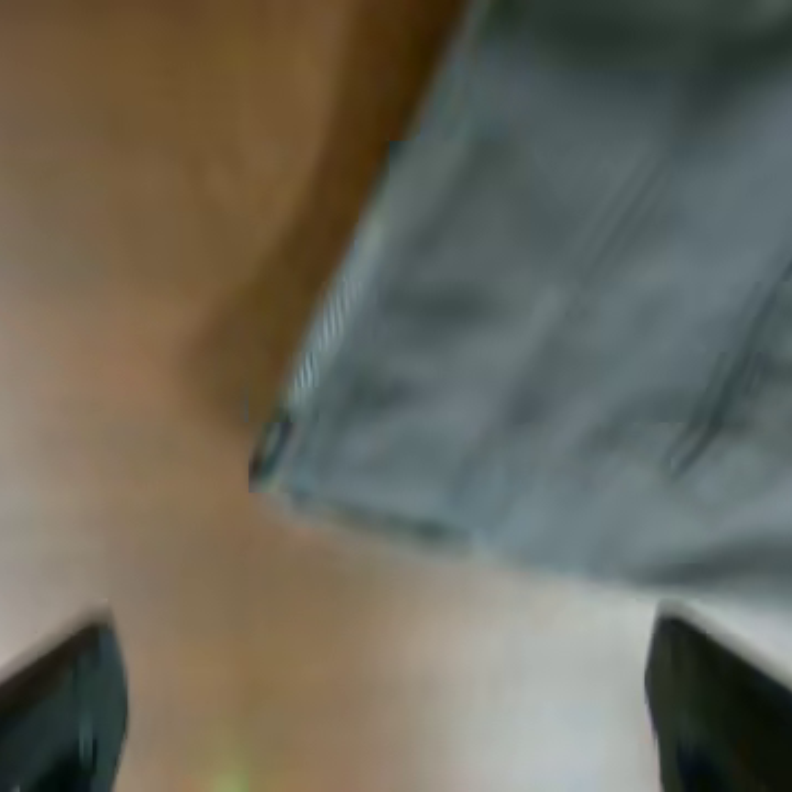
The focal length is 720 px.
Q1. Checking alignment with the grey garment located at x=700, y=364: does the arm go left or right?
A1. right

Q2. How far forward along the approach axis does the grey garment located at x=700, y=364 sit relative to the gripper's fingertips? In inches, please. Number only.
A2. 4

